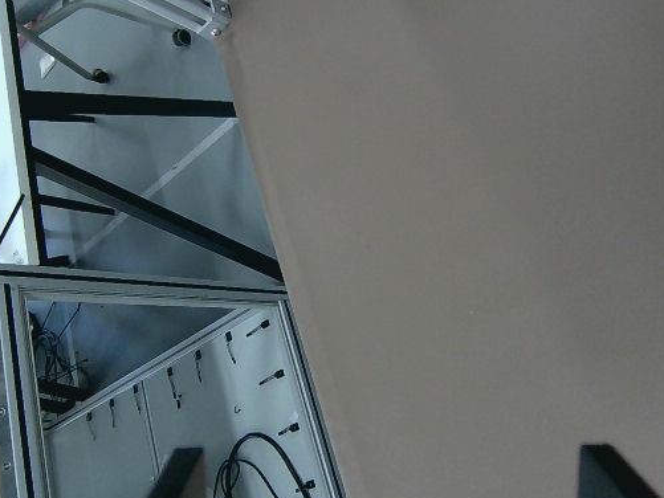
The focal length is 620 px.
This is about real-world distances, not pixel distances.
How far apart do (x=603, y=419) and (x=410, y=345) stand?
0.154 meters

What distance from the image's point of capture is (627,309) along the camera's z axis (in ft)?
1.355

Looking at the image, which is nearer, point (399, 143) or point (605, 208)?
point (605, 208)

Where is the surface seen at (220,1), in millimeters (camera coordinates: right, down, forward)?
(-120, -268, 663)

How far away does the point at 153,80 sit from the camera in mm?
2246

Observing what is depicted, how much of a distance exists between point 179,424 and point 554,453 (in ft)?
5.106

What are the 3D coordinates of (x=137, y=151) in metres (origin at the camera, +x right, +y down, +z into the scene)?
(-0.732, -0.367, 2.322)

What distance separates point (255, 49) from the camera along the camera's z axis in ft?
2.173

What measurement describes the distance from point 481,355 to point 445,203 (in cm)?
12.5

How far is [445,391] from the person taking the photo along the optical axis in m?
0.486

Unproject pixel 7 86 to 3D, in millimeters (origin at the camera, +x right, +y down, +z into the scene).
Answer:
(-643, -322, 1222)

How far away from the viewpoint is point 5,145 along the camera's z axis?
118.6cm

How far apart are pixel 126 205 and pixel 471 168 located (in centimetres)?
106.0

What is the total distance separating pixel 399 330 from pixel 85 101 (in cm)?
118.8

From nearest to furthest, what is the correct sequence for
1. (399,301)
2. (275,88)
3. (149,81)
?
(399,301)
(275,88)
(149,81)

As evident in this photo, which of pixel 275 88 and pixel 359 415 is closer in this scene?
pixel 359 415

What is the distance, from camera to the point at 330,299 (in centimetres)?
56.1

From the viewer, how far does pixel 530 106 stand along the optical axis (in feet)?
1.538

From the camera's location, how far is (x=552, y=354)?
441mm

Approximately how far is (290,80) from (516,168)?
0.266m

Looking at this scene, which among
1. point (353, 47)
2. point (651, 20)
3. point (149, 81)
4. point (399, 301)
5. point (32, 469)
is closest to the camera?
point (651, 20)

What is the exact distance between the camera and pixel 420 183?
52.0 cm

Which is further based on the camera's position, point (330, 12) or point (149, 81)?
point (149, 81)
